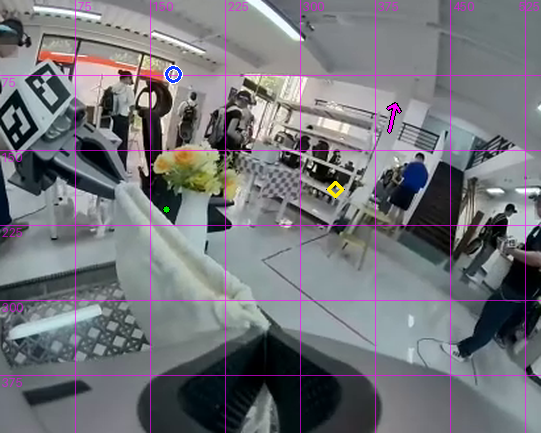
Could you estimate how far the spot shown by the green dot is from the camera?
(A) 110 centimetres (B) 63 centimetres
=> A
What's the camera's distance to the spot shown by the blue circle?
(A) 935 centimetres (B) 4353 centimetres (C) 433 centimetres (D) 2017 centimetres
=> C
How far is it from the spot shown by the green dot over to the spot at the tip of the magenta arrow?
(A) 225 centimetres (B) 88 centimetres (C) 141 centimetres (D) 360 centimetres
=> D
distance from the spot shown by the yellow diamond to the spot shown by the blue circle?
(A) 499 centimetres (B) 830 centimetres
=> A
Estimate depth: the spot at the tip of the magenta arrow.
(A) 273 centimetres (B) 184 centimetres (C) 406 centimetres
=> A
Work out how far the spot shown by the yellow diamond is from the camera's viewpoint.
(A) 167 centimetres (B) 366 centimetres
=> B
